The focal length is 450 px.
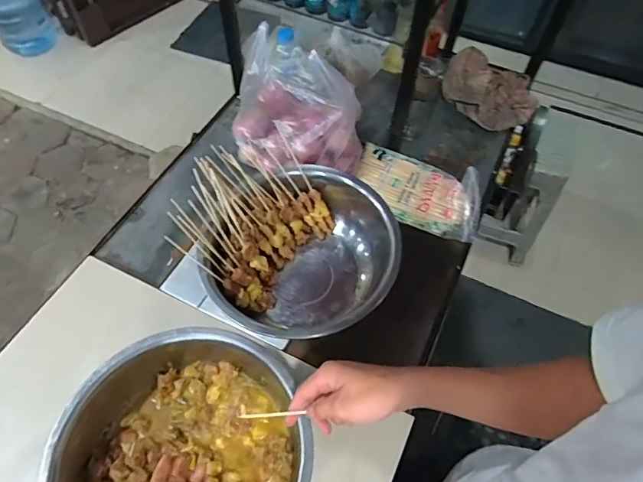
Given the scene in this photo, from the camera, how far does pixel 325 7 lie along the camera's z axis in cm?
74.9

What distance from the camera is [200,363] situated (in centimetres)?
65.4

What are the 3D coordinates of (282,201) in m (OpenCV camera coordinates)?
(-0.066, -0.067, 0.770)

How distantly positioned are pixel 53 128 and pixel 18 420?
69.61 inches

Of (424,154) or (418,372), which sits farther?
(424,154)

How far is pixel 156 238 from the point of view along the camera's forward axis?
0.841m

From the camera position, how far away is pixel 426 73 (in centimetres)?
106.1

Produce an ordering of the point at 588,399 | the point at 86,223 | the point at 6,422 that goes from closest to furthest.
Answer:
the point at 588,399
the point at 6,422
the point at 86,223

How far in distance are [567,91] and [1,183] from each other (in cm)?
277.0

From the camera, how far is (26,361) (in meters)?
0.722

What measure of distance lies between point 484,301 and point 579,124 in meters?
1.290

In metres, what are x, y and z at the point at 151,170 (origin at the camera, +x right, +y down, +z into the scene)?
(-0.721, -0.300, 1.914)

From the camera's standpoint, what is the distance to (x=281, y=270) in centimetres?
77.8

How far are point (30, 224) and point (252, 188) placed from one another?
1730mm

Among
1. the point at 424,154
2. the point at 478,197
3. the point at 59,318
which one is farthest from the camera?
the point at 424,154

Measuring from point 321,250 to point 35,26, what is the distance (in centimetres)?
236.5

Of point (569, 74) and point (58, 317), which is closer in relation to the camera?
point (58, 317)

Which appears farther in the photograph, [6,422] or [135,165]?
[135,165]

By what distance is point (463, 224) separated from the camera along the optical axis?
0.827m

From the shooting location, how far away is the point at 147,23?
8.200ft

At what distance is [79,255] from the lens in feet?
6.018

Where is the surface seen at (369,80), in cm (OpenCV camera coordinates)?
(10.6, -35.6, 100.3)

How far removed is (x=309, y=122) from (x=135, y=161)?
151.4cm
